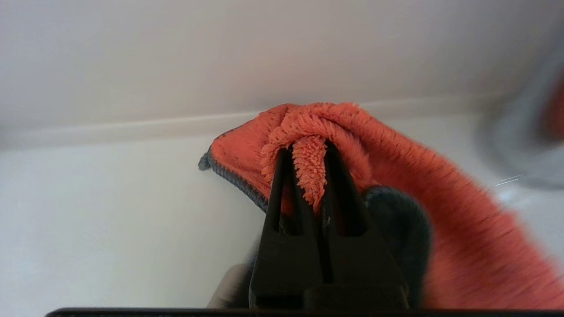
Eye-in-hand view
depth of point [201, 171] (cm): 20
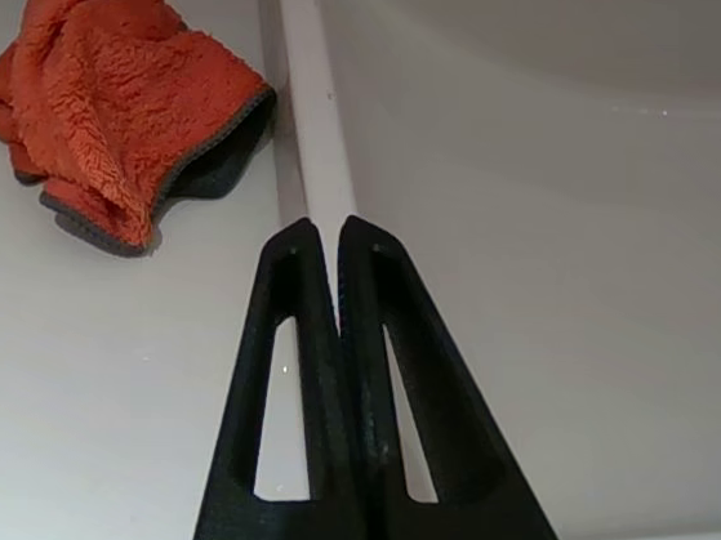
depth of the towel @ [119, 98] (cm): 31
